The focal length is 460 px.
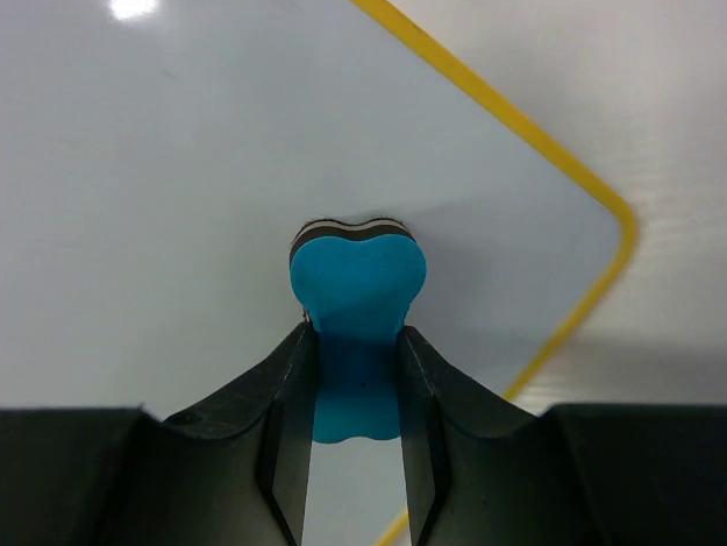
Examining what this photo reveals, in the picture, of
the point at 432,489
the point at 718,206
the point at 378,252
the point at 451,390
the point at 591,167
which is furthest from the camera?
the point at 591,167

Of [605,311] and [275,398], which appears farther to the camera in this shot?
[605,311]

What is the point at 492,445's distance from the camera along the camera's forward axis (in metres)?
0.045

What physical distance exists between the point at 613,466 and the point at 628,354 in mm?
160

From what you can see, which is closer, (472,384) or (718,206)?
(472,384)

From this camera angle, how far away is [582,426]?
3.3 cm

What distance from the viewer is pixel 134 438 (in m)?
0.039

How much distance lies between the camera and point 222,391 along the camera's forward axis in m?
0.090

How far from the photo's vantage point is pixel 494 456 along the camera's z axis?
1.81 inches

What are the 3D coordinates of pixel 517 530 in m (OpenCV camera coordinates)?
(0.014, 0.024, 0.042)

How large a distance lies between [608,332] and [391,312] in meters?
0.093

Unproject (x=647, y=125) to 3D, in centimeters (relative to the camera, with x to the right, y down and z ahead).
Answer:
(10.1, -5.3, 16.2)

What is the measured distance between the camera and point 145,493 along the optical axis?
4.1 centimetres

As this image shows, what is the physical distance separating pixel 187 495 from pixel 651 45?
0.640 feet

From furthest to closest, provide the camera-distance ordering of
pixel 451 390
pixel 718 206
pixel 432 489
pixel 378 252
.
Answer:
pixel 718 206 > pixel 378 252 > pixel 451 390 > pixel 432 489

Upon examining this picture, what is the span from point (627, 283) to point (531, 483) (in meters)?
0.154

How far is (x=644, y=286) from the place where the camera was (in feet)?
0.540

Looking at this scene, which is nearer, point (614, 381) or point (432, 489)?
point (432, 489)

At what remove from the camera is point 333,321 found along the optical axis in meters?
0.132

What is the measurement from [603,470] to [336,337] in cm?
10.5

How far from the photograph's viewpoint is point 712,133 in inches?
6.00

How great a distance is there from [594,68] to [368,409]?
0.149 metres

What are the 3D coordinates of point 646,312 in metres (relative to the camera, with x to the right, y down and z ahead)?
(0.102, 0.014, 0.165)
